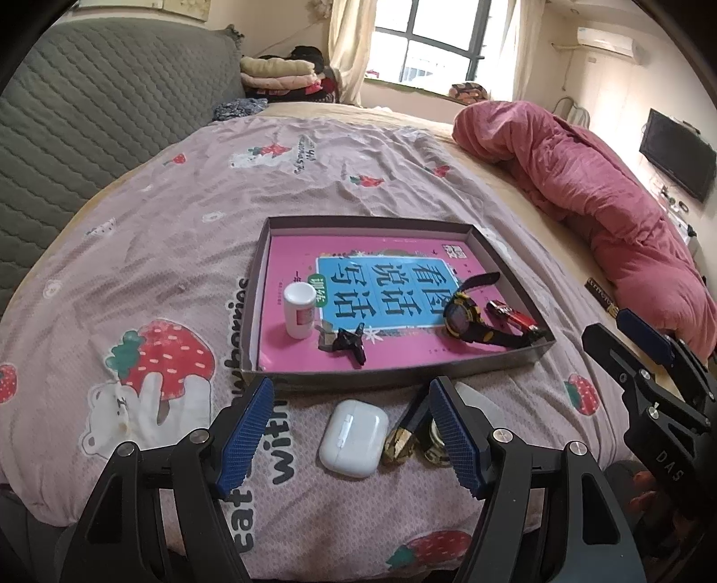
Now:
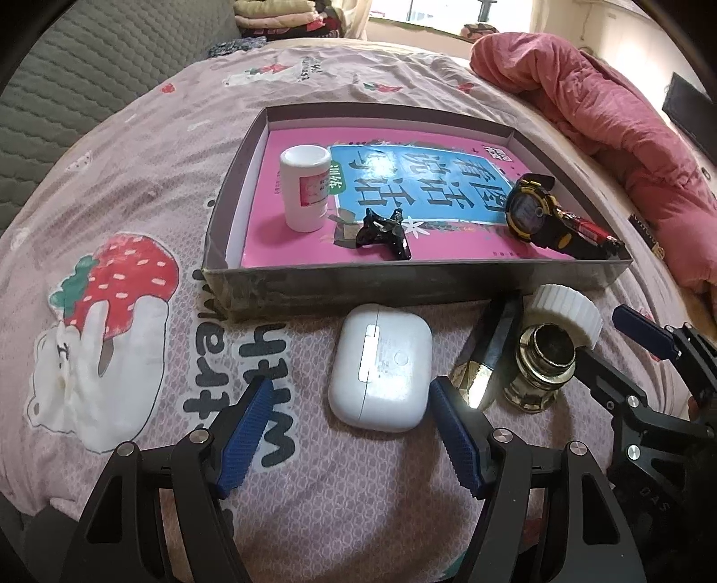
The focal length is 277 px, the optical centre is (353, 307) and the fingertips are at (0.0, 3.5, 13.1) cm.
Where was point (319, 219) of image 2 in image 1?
[309, 330]
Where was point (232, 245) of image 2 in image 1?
[252, 348]
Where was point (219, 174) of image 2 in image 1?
[234, 278]
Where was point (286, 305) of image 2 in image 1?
[288, 390]
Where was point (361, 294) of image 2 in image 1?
[334, 386]
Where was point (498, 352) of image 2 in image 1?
[415, 423]
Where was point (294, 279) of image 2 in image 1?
[293, 377]
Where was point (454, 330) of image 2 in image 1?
[395, 406]
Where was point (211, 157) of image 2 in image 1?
[226, 259]
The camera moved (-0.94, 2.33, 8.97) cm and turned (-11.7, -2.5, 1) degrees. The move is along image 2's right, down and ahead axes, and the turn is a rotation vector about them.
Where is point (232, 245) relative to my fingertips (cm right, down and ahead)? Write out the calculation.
Match in image 1: (252, 348)
Lens distortion: too large to triangulate
Depth by eye ≈ 13.8 cm
Right of the camera ≈ -6.6 cm
Down from the camera ≈ -3.3 cm
From the fingertips = (right, down, depth) − fingertips = (-6.6, -3.3, 13.8) − (0.0, 3.5, 13.1) = (-6.6, -6.8, 0.7) cm
Would the fingertips close on that exact spot? no
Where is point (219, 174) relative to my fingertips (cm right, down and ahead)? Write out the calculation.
Match in image 1: (234, 278)
Lens distortion: too large to triangulate
Depth by eye ≈ 19.5 cm
Right of the camera ≈ -11.4 cm
Down from the camera ≈ -11.3 cm
From the fingertips = (right, down, depth) − fingertips = (-11.4, -11.3, 19.5) − (0.0, 3.5, 13.1) = (-11.4, -14.8, 6.4) cm
Would the fingertips close on that exact spot? no
